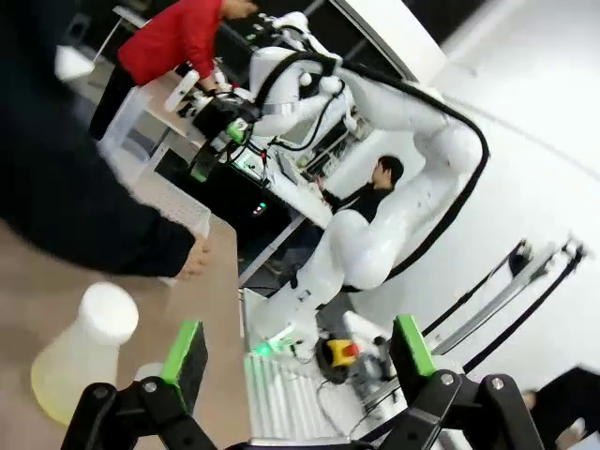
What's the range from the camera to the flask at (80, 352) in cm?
23 cm.
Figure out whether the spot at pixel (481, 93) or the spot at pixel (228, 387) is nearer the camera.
The spot at pixel (228, 387).
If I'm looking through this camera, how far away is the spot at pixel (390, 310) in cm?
300 cm.
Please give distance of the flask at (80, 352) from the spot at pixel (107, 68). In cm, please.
449 cm.
